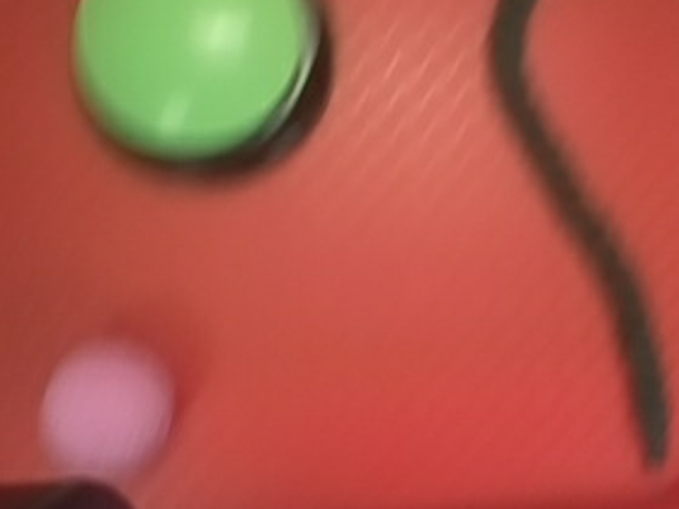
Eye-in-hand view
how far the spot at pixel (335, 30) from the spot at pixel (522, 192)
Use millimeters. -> Approximately 88mm.
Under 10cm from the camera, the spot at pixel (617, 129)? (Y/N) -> N
